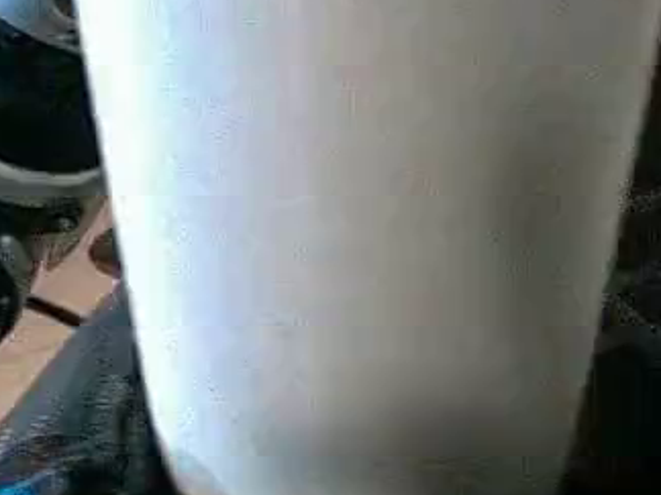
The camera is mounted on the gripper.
Prompt: Along the viewing direction, how far away is the leg at 372,180?
Response: 0.051 metres.

Prompt: How much distance separates the camera from the surface at 390,280?
Response: The surface at 390,280 sits about 0.055 metres away.

Prompt: Give the depth of the surface at 168,355 relative to the camera.
Response: I'd say 0.065 metres.

Prompt: Could you work out the distance between the surface at 168,355 and the surface at 227,104?
Response: ~0.024 metres

